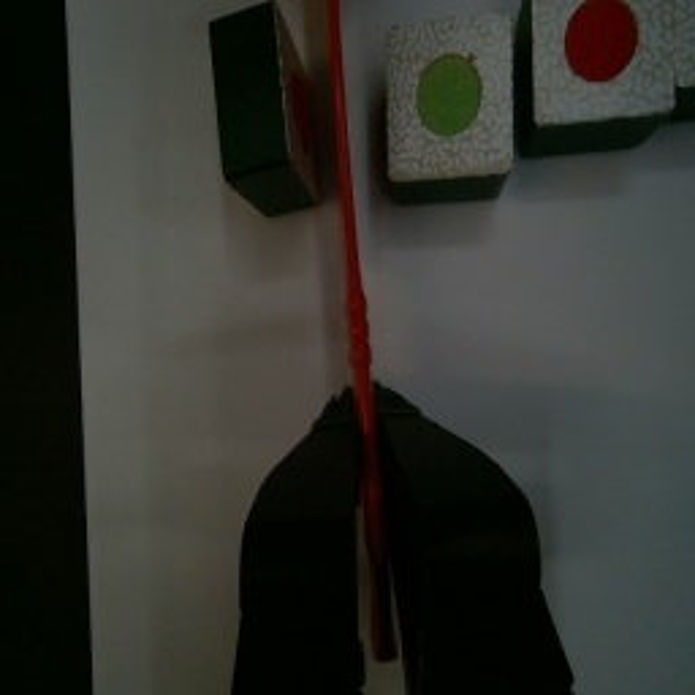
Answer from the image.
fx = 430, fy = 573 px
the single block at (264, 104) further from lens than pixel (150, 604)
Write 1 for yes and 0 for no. 0
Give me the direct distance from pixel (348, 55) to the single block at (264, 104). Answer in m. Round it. Taking depth into account, pixel (348, 55) and the single block at (264, 104) are 0.05 metres apart.
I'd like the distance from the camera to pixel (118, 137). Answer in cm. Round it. Looking through the camera, pixel (118, 137) is about 17 centimetres away.
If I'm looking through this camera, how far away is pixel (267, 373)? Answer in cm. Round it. Pixel (267, 373) is at a depth of 16 centimetres.
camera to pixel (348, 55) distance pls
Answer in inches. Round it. Pixel (348, 55) lies at roughly 6 inches from the camera.
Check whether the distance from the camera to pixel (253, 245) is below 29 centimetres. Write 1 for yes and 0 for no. 1
